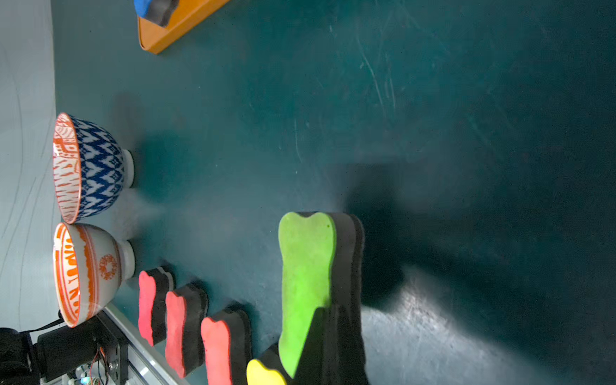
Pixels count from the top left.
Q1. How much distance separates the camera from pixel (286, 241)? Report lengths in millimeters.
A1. 113

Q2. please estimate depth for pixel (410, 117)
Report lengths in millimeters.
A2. 118

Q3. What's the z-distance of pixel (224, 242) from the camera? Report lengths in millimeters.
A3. 212

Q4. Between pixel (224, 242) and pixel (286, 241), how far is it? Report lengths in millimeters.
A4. 119

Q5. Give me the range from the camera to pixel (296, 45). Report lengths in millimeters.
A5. 157

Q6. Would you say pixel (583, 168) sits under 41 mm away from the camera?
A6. nope

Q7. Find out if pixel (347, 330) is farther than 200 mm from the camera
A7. nope

